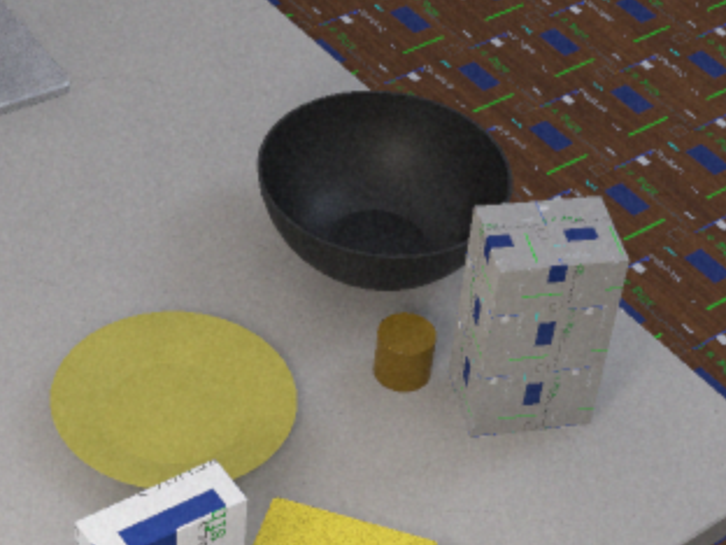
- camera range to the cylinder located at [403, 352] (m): 1.39
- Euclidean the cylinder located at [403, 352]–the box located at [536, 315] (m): 0.12
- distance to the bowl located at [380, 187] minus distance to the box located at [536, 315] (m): 0.24
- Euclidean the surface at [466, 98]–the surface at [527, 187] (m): 0.20
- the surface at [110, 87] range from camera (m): 1.64
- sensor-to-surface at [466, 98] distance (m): 2.78
